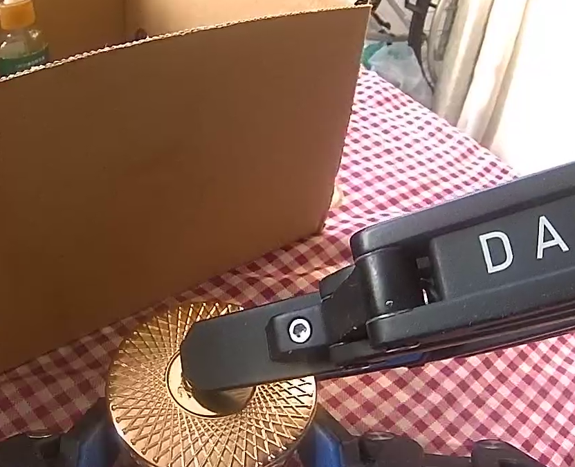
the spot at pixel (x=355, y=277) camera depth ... 8.5 centimeters
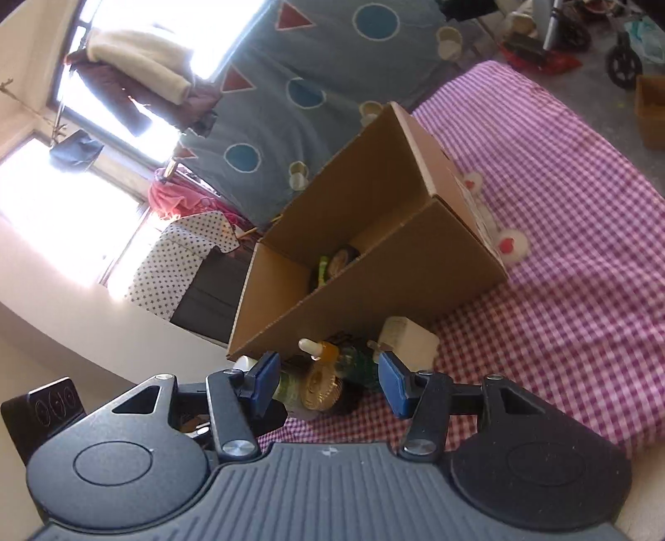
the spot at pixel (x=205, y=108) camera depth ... 106.0 centimeters
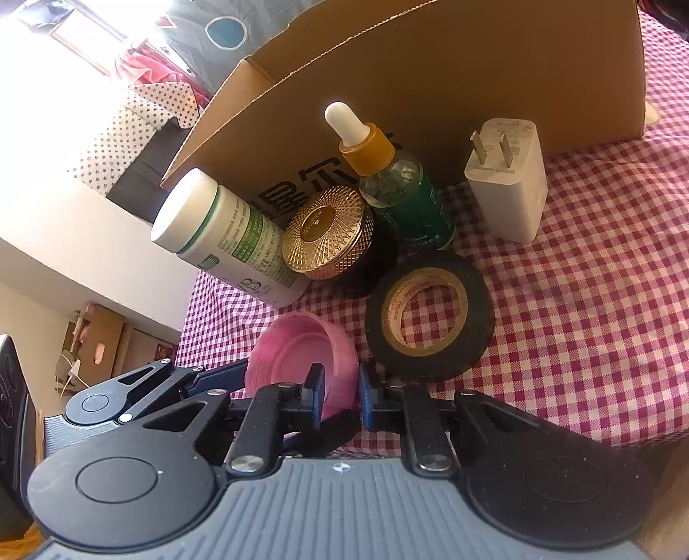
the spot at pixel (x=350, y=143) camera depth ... 12.1 centimeters
